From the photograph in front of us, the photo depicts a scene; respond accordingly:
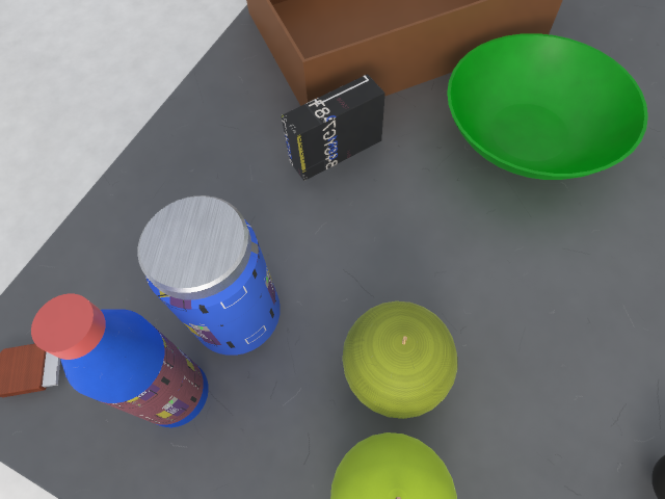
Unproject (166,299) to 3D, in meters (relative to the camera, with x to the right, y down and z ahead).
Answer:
(-0.103, 0.031, 0.298)

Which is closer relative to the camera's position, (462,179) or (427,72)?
(462,179)

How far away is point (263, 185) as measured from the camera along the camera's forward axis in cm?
47.3

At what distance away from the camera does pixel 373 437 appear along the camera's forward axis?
0.31 metres

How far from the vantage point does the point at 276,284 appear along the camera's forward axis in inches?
16.63

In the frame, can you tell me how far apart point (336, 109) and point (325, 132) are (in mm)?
22

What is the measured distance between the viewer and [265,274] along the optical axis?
1.110 feet

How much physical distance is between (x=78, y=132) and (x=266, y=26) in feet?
4.26

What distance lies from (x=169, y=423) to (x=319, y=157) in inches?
10.33

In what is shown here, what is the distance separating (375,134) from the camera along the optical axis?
47.8 centimetres

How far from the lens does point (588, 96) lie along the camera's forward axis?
0.48 metres

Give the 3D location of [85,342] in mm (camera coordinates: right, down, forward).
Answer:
(-120, 45, 233)

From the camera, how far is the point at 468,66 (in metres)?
0.48

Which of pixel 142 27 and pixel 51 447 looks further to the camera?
pixel 142 27

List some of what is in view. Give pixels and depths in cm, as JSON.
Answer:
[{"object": "jar", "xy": [210, 273], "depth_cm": 28.4}, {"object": "box", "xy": [335, 126], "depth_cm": 43.3}, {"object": "bowl", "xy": [547, 106], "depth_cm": 50.0}, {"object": "plug", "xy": [27, 370], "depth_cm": 38.5}]

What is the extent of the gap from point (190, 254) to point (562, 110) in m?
0.41

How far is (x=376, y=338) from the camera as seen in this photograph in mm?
320

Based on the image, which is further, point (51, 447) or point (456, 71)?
point (456, 71)
